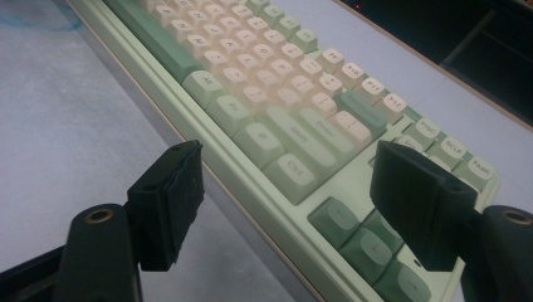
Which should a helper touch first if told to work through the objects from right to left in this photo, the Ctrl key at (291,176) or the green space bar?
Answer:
The Ctrl key
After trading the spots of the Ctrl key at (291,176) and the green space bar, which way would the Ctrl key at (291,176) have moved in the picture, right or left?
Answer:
Left
